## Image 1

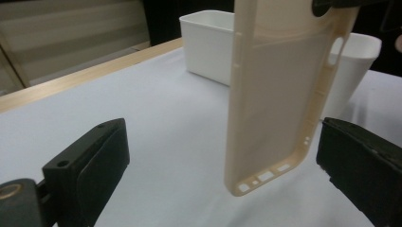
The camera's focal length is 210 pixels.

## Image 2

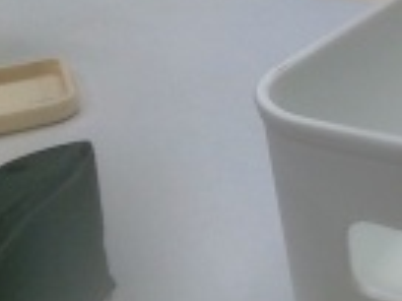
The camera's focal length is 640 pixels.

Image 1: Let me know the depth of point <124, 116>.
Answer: Roughly 281mm.
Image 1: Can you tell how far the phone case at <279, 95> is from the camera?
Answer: Roughly 141mm from the viewpoint.
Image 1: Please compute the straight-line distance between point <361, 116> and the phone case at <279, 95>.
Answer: The distance is about 232mm.
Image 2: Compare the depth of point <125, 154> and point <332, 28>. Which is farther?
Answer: Point <332, 28> lies farther out.
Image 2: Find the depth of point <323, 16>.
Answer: 485mm.
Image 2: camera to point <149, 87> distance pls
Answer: That's 408mm.
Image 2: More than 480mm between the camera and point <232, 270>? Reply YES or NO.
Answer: NO
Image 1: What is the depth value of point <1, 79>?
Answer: 1089mm.
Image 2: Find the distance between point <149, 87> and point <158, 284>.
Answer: Around 188mm.
